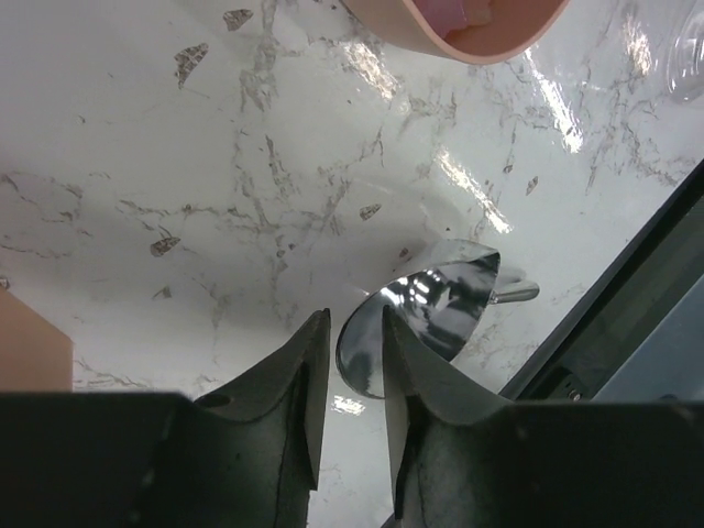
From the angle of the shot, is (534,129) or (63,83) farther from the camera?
(534,129)

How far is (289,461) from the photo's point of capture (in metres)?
0.07

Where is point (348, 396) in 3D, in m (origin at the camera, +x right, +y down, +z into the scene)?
(-0.006, 0.076, 0.249)

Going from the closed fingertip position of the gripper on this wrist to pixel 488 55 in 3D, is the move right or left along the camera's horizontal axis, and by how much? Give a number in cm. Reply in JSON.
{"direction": "right", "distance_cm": 4.2}

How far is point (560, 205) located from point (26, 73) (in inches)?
10.16

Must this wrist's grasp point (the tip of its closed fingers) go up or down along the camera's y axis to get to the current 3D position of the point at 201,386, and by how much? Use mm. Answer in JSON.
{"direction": "down", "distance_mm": 36}

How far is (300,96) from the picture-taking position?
153 mm

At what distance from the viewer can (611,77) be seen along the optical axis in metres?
0.23

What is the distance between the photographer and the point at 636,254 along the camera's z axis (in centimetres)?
34.5

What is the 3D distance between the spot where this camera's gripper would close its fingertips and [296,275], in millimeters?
50

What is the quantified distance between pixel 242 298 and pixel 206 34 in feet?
0.32

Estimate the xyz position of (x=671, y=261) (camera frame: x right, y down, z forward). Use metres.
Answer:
(0.277, -0.004, 0.377)

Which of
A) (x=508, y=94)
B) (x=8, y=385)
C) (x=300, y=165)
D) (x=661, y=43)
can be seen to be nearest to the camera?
(x=8, y=385)

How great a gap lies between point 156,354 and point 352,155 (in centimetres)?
11.3

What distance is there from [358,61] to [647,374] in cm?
52.1

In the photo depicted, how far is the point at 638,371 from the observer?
1.556ft

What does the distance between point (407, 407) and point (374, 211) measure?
13.0 cm

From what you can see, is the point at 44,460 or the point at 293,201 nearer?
the point at 44,460

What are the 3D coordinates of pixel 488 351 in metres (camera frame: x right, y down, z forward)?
(0.092, 0.060, 0.302)

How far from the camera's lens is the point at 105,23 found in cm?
11.7

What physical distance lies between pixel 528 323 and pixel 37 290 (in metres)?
0.29

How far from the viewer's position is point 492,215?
0.768 ft

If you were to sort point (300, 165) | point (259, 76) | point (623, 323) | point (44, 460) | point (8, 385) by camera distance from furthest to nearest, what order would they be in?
point (623, 323)
point (300, 165)
point (259, 76)
point (8, 385)
point (44, 460)

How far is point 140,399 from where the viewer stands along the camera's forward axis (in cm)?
3.5

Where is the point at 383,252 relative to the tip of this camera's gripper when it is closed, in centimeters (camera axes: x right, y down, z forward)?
(1.4, -2.5, 5.9)

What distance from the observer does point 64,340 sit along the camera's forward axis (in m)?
0.15

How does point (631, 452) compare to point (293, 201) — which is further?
point (293, 201)
